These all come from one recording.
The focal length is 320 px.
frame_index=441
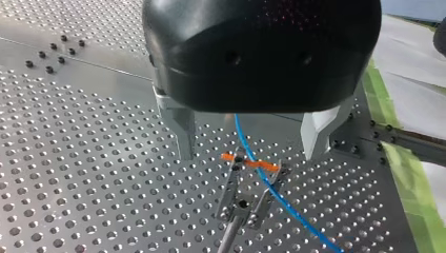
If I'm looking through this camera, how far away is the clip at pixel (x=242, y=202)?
I'd estimate 8.3 inches.
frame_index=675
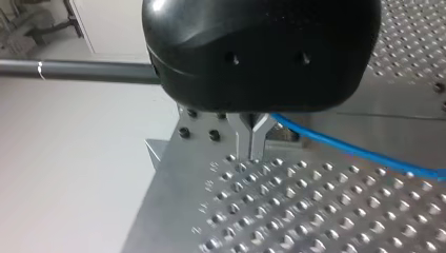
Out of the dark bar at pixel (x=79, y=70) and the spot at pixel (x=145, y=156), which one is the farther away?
The spot at pixel (x=145, y=156) sits farther back.
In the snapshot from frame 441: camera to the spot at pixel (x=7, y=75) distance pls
That's 17.1 inches.
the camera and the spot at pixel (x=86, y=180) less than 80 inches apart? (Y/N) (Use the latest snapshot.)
Y
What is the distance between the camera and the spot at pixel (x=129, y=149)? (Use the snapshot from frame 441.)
It's about 15.2 inches away.
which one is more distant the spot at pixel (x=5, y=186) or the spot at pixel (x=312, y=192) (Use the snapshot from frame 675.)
The more distant is the spot at pixel (x=5, y=186).
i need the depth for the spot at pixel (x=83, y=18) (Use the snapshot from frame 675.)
Looks like 64.6 inches.
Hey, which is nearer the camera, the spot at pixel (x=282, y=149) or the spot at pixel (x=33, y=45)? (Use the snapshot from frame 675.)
Pretty sure it's the spot at pixel (x=282, y=149).
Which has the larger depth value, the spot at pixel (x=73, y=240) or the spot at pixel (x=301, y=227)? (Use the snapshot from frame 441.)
The spot at pixel (x=301, y=227) sits farther back.
